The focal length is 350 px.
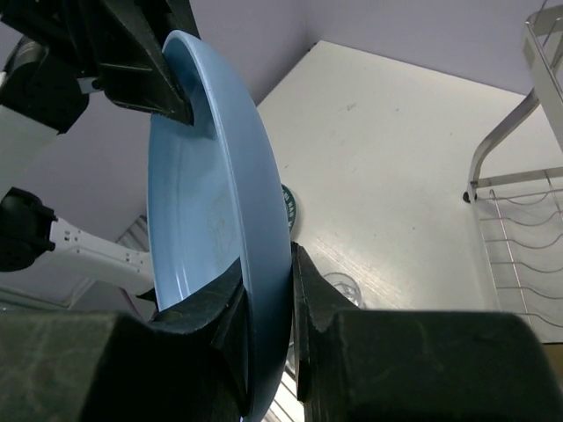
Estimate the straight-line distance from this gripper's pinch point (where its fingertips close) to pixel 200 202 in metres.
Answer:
0.092

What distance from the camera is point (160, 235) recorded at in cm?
25.3

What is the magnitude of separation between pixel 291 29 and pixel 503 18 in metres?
0.554

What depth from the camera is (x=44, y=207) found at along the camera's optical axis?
0.472 m

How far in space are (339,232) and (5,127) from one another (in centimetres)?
54.0

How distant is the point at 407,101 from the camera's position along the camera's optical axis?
0.787 meters

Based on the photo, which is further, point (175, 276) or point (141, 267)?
point (141, 267)

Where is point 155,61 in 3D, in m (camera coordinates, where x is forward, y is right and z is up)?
(0.179, -0.070, 0.077)

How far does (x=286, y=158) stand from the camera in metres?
0.836

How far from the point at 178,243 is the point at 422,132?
0.637m

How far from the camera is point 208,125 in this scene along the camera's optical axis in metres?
0.194

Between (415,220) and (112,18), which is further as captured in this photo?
(415,220)

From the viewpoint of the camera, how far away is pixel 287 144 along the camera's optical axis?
85.7 cm

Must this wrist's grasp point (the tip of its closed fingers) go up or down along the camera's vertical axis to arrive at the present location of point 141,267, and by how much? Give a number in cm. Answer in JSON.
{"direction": "down", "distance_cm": 8.0}

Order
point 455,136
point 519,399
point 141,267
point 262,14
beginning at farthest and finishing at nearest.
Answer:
point 262,14
point 455,136
point 141,267
point 519,399

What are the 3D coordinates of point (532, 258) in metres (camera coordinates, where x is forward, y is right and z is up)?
(0.518, 0.369, -0.074)

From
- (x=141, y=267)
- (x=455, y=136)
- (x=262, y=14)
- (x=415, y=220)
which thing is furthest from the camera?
(x=262, y=14)

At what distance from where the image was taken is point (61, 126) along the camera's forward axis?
0.316m

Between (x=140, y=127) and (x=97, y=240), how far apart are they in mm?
366

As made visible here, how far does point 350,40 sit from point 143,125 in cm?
58.0

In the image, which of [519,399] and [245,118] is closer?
[519,399]

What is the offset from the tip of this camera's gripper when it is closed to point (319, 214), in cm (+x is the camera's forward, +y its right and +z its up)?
(58.0, 7.1, 0.7)

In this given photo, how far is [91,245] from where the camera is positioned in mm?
516

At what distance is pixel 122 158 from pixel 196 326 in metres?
0.848

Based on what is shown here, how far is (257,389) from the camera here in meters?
0.102

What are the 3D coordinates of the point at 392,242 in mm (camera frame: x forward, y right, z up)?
(646, 195, -61)

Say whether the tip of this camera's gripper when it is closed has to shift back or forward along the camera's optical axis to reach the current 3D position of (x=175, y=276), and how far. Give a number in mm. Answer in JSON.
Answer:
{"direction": "forward", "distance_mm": 96}
